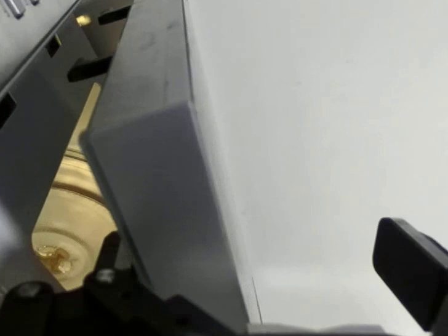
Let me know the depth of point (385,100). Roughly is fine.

Around 38 cm

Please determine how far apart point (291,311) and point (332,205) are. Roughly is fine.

Around 17 cm

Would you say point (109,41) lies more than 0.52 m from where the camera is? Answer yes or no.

No

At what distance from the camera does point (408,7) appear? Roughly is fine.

Around 34 cm

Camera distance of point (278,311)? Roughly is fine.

Around 52 cm

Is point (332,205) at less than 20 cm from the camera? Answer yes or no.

No

